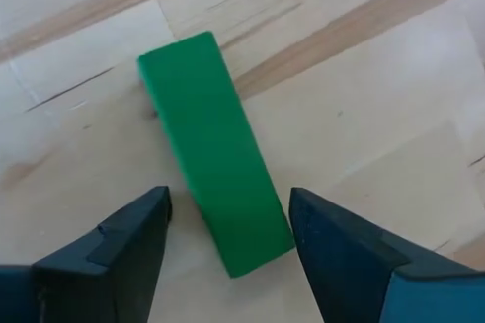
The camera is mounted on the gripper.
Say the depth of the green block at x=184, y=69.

3.6 inches.

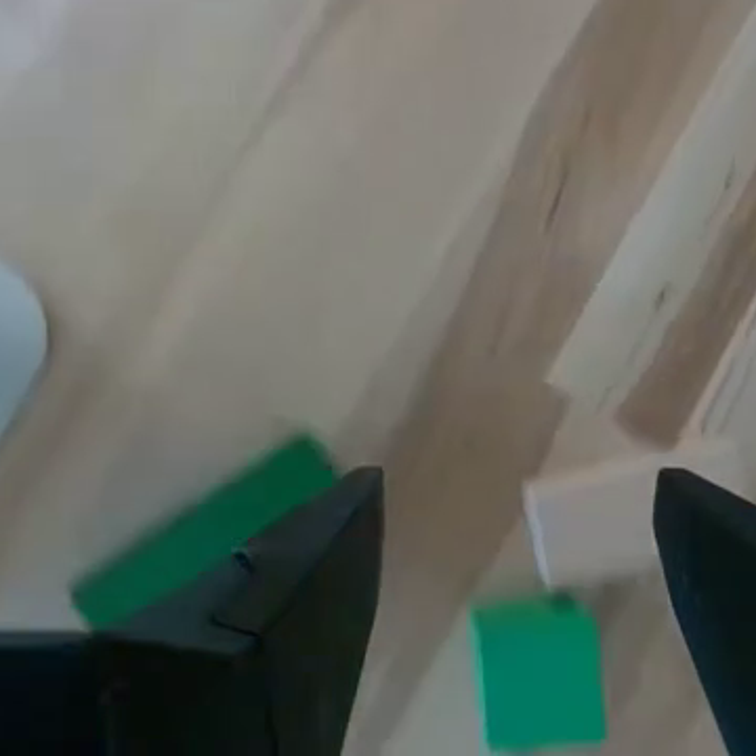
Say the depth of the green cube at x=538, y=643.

7.4 inches.

